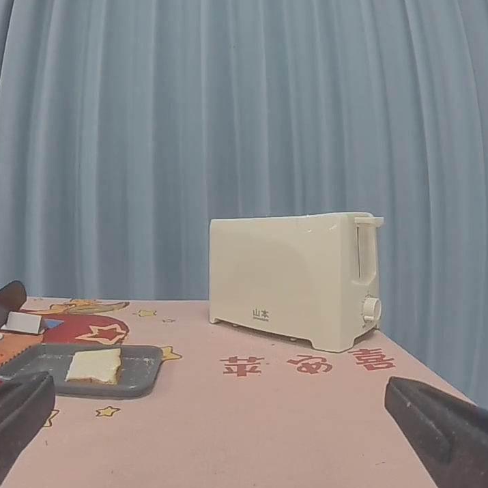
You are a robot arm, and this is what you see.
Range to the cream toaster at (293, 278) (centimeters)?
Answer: 42.2cm
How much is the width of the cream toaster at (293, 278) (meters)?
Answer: 0.149m
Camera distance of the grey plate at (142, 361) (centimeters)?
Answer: 36.4cm
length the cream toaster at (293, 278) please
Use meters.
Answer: 0.236m
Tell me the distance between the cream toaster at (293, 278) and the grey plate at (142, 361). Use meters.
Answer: 0.198m
